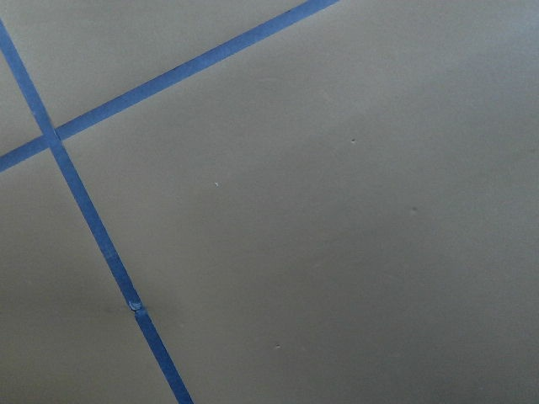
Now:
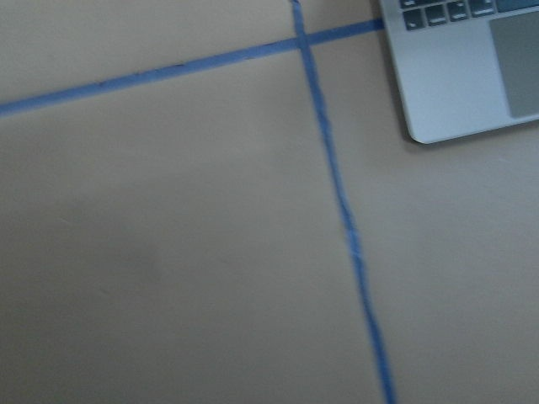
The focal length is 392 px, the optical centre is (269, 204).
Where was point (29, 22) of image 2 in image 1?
out of view
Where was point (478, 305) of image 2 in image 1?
out of view
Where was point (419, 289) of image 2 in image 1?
out of view
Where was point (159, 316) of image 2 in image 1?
[468, 224]
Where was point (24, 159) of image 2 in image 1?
[289, 87]
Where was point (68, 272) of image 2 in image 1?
[362, 196]
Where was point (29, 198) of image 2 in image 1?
[305, 127]
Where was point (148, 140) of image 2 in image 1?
[416, 36]
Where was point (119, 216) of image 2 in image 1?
[403, 127]
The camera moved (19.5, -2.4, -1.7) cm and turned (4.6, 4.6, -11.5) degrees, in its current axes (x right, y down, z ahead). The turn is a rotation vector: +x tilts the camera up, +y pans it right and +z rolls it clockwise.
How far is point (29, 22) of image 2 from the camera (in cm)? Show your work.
Match in image 1: out of view, so can't triangulate
Estimated depth ≈ 30.7 cm
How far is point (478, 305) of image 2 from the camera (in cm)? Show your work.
Match in image 1: out of view, so can't triangulate
Estimated depth ≈ 31.6 cm
